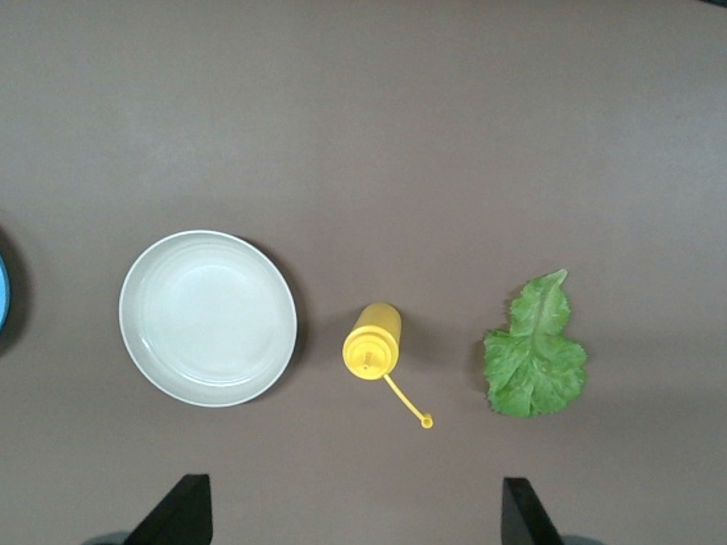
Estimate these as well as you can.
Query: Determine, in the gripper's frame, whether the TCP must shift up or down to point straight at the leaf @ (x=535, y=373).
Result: down
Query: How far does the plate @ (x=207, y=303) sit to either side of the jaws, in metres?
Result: left by 0.197m
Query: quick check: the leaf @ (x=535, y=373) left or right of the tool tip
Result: right
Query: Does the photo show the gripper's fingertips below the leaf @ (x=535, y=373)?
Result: yes
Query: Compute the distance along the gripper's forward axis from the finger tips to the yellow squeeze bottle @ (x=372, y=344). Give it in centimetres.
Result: approx. 24.9cm
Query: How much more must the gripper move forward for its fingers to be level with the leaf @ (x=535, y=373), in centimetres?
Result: approx. 37.5cm
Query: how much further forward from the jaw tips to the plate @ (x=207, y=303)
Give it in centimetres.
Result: approx. 40.2cm
